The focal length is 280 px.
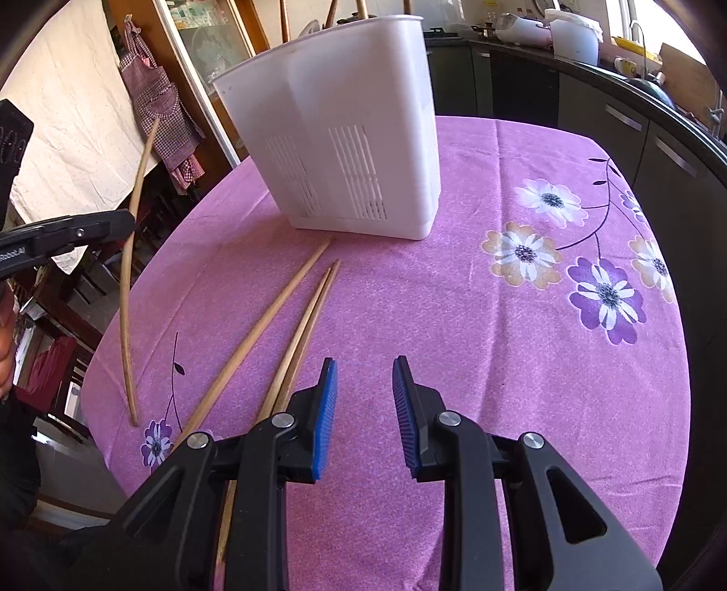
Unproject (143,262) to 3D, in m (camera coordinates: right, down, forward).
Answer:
(-1.762, -0.307, 1.751)

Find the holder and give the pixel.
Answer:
(345, 132)

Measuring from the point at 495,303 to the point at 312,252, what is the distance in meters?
0.15

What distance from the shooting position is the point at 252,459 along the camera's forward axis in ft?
0.20

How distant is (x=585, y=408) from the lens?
10.7cm

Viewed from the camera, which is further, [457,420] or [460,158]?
[460,158]

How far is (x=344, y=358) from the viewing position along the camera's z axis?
0.17 metres

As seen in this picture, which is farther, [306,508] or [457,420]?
[306,508]

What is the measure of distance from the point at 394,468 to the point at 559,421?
90mm

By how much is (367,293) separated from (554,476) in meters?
0.15

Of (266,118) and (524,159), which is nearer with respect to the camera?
(266,118)

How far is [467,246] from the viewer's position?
0.19 metres

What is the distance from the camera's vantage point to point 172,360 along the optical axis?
0.648 feet

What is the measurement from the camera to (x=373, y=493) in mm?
115

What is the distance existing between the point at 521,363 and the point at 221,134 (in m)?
1.35

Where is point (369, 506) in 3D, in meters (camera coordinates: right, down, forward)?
(0.004, 0.102, 0.112)

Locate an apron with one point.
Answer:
[159,104]

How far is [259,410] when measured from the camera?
0.16m

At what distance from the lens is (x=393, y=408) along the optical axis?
141 millimetres
